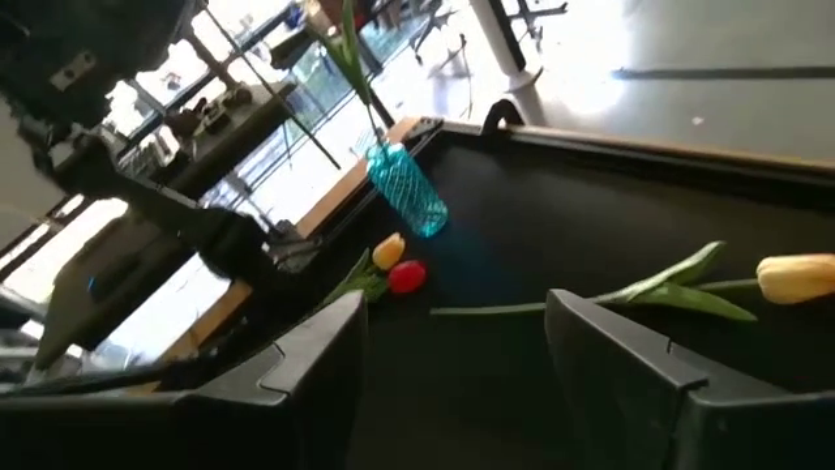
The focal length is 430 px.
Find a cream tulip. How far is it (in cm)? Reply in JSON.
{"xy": [796, 278], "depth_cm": 28.5}
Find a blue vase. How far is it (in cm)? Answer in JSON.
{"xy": [395, 175], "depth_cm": 50.6}
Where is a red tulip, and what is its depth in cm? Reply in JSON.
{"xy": [407, 274], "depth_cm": 50.0}
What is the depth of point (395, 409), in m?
0.41
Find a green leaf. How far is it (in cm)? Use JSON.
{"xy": [673, 295], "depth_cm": 32.8}
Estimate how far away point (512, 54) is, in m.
2.46
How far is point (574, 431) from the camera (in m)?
0.32
